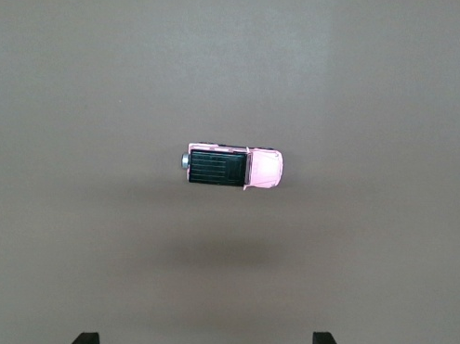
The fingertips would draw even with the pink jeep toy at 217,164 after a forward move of 0.29 m.
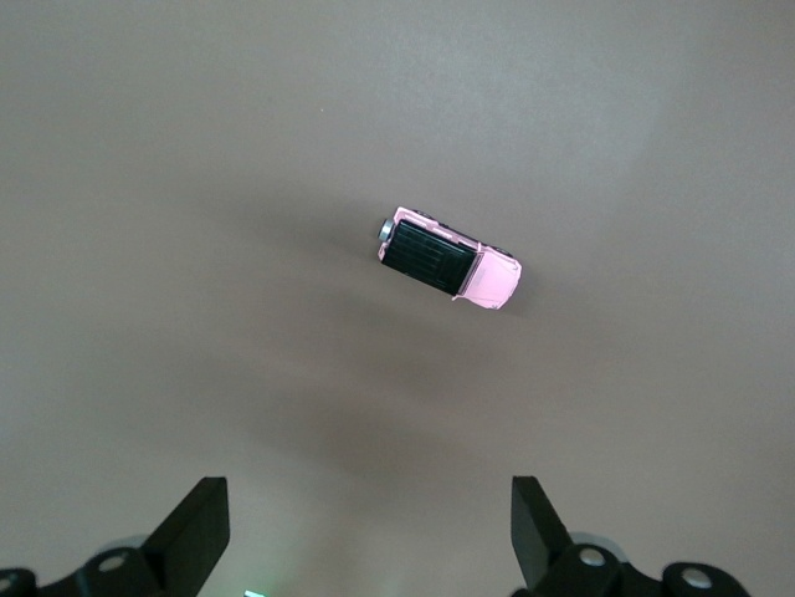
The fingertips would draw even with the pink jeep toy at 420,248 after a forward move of 0.24 m.
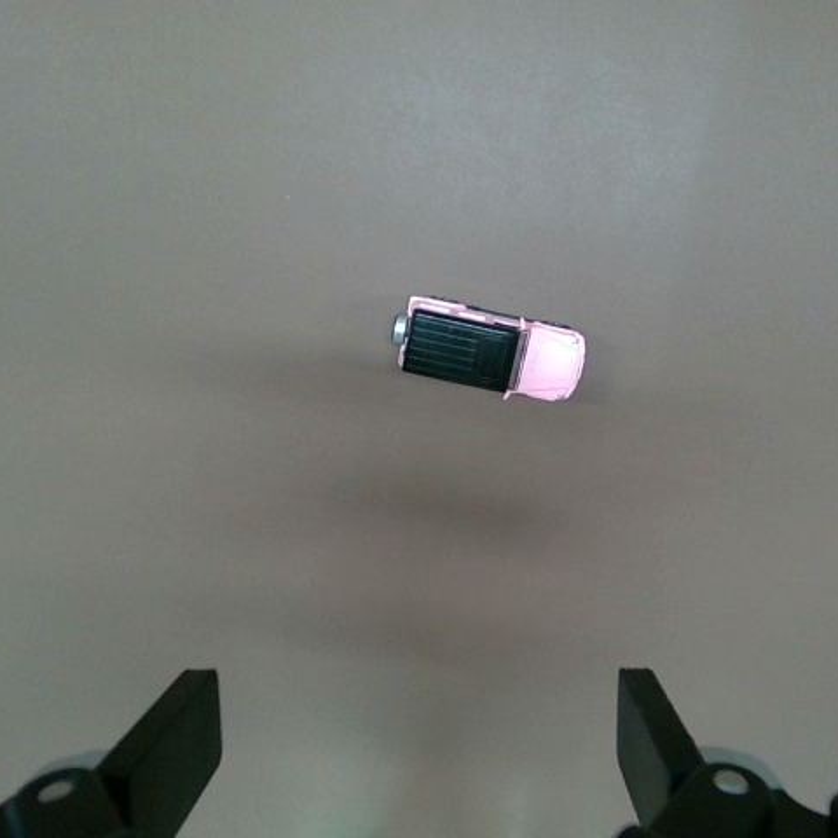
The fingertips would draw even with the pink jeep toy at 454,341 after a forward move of 0.28 m.
